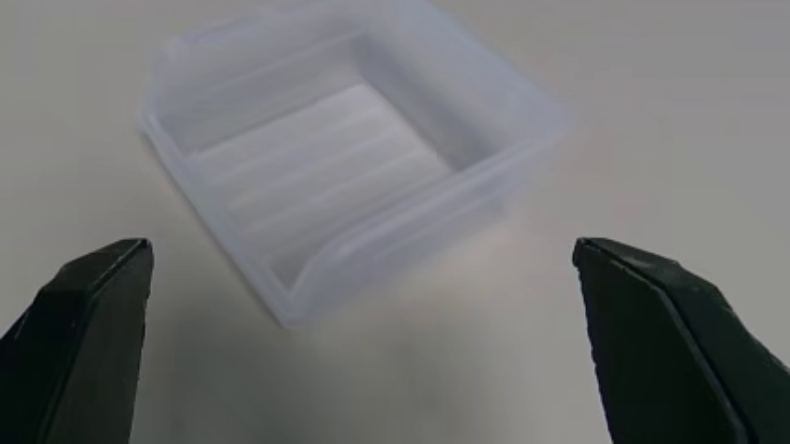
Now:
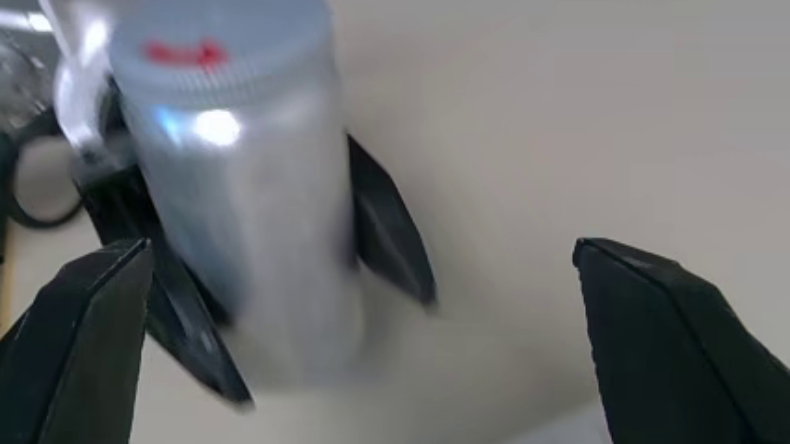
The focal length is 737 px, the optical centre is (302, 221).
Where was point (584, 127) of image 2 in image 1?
out of view
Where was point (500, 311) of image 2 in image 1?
[246, 13]
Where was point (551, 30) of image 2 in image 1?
out of view
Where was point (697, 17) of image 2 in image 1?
out of view
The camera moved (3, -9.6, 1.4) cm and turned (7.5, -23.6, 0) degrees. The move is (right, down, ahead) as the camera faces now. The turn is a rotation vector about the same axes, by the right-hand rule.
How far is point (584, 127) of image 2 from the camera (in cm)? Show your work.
Match in image 1: out of view, so can't triangulate
Depth ~ 41.8 cm
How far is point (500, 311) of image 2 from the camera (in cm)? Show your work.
Match in image 1: (246, 13)
Lens distortion: small
Corrected for the turn = (246, 13) rotated by (-7.5, 23.6, 0) degrees = (557, 107)
Parallax in y = 107 - 311 = -204 px
Pixels from centre = 107 - 221 = -114 px
Depth = (focal length * move down - pixels from centre * move ahead) / parallax = (737 * (-9.6) - (-114) * 1.4) / (-204) = (-7075.2 - (-159.6)) / (-204) = -6915.6 / (-204) = 33.9 cm
